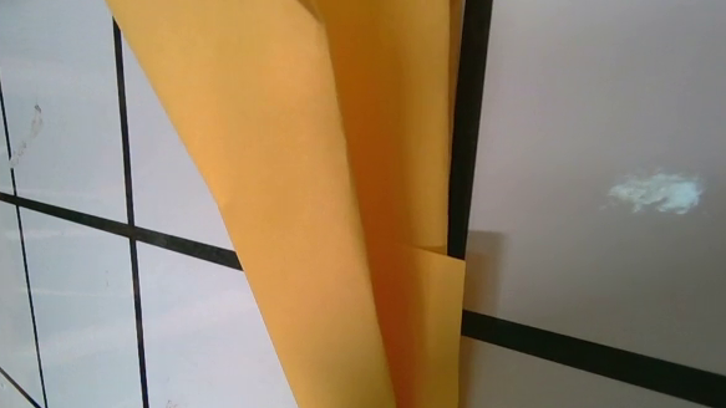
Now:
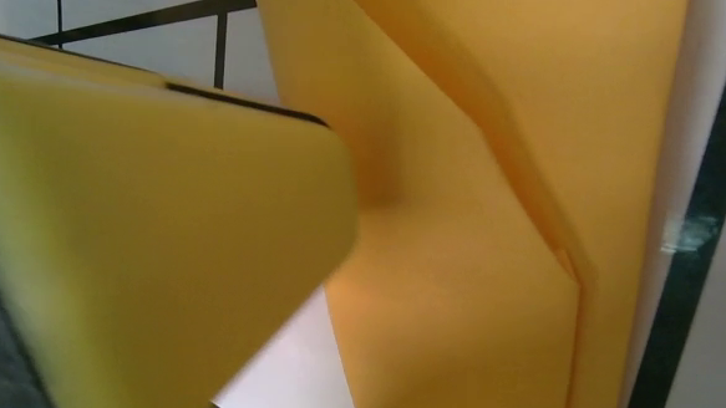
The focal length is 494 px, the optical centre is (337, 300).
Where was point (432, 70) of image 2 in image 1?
out of view
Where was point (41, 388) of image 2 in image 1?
out of view
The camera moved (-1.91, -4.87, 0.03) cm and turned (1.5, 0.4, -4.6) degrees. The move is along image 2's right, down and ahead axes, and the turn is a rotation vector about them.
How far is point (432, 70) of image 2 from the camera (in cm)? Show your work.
In image 1: out of view, so can't triangulate
Depth by eye ≈ 7.2 cm
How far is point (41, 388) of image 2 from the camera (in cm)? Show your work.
In image 1: out of view, so can't triangulate
Depth by eye ≈ 3.7 cm
